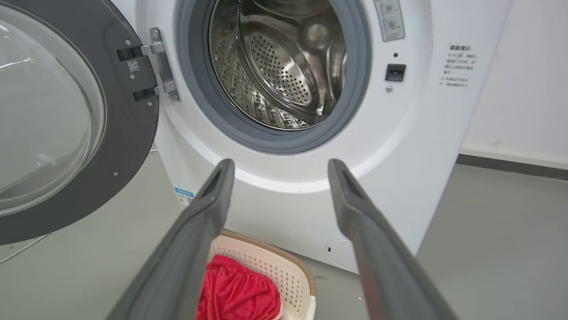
camera-to-surface at (348, 292) distance: 56 cm
Euclidean the surface at (231, 296)–the surface at (264, 233): 17 cm
farther from lens, the surface at (422, 133) or the surface at (481, 68): The surface at (422, 133)
